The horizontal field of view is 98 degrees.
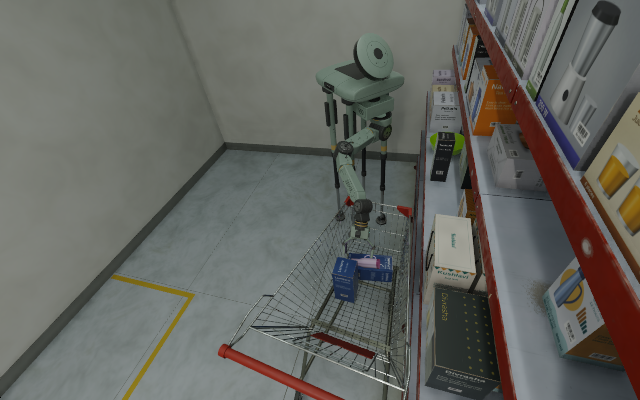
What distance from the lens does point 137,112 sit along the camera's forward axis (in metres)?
2.509

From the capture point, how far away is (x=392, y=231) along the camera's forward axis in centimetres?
245.6

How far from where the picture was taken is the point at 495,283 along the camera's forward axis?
2.418 ft

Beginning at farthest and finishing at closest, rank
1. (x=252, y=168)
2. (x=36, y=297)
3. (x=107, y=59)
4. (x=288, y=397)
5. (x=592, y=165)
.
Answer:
1. (x=252, y=168)
2. (x=107, y=59)
3. (x=36, y=297)
4. (x=288, y=397)
5. (x=592, y=165)

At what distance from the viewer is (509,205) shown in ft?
3.075

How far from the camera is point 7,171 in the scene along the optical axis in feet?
5.673

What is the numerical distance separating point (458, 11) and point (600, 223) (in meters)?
2.399

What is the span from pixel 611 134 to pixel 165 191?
3.211 meters

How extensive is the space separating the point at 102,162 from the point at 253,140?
1.674 metres

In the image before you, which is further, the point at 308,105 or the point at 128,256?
the point at 308,105

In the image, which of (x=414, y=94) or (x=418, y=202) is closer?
(x=418, y=202)

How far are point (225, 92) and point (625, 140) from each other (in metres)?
3.422

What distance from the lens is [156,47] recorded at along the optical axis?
103.13 inches

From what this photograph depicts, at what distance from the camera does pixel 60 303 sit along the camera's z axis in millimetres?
2088

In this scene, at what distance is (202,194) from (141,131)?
86.3cm

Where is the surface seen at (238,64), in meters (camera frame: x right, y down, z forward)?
(-0.856, -1.424, 2.953)

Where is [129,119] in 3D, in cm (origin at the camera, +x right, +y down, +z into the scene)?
(-165.7, -70.0, 244.5)

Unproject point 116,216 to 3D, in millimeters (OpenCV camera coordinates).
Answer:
(-1759, 143, 2429)

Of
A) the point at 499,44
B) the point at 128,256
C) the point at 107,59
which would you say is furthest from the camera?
the point at 128,256

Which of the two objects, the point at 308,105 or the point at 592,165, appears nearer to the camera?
the point at 592,165

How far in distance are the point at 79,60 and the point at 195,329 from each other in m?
2.111

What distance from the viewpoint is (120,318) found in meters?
2.127

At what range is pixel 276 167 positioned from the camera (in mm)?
3364
